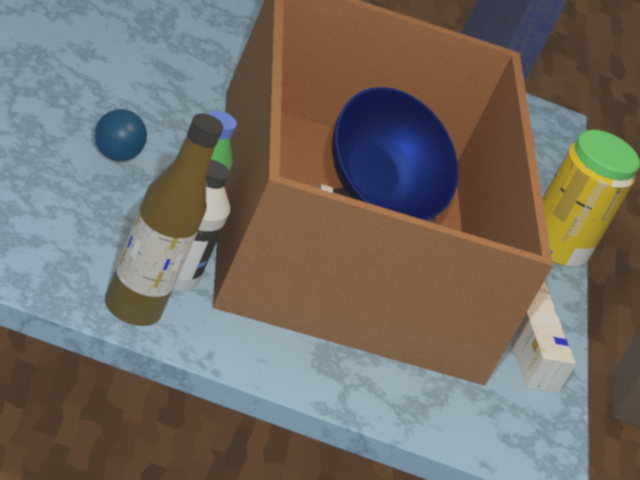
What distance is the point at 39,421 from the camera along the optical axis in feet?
9.772

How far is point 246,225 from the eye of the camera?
193.6cm

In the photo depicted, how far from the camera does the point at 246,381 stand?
1918mm

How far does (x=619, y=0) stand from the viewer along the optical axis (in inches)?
190.67

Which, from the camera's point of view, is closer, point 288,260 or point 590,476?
point 288,260

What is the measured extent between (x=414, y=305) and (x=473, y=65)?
1.313 feet

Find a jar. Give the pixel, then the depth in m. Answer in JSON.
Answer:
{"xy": [587, 195], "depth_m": 2.214}

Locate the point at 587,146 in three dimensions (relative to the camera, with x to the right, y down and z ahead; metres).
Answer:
(0.301, -0.105, 2.212)

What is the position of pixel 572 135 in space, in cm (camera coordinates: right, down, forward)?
(32.4, -13.4, 252.3)

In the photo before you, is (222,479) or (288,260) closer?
(288,260)

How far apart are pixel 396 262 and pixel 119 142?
1.118 feet

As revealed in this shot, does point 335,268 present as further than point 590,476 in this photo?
No

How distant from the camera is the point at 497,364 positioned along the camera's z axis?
2088mm

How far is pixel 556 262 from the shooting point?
2.270 meters

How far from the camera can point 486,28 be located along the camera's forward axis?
373.1 centimetres

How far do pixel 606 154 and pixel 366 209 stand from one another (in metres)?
0.415

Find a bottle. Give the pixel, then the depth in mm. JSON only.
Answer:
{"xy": [164, 229], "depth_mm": 1851}

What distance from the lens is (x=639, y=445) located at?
3479 mm

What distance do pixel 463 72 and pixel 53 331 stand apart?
638mm
